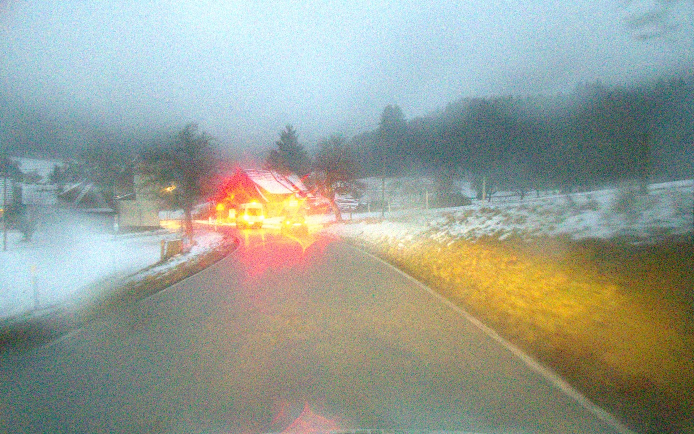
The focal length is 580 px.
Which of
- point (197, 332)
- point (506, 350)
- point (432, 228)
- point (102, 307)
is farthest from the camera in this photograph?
point (432, 228)

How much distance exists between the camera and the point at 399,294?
36.0 ft

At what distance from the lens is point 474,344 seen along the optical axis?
692 cm

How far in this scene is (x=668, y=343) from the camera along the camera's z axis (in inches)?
199

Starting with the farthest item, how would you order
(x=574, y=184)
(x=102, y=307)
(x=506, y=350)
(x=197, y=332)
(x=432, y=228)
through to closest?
(x=432, y=228)
(x=574, y=184)
(x=102, y=307)
(x=197, y=332)
(x=506, y=350)

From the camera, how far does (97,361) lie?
6256 mm

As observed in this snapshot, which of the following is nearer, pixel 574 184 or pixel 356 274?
pixel 574 184

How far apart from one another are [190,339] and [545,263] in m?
5.27

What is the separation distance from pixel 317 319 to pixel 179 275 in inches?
327

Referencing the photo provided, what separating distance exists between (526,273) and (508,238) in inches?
110

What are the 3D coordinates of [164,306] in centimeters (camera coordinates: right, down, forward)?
(-320, 150, 991)

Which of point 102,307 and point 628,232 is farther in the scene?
point 102,307

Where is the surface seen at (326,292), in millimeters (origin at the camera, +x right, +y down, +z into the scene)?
(-513, 1465, 11304)

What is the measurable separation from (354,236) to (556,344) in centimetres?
2521

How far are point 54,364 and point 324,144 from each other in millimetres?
42549

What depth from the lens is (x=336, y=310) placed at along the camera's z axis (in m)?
9.27

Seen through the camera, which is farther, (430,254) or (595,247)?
(430,254)

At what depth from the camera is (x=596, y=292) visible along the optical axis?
6863 mm

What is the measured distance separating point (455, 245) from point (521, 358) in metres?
7.87

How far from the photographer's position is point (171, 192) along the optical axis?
2403 inches

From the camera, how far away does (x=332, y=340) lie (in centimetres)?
715

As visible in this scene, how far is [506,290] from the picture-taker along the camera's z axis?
901 centimetres

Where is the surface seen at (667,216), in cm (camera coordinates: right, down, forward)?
(464, 5, 862)
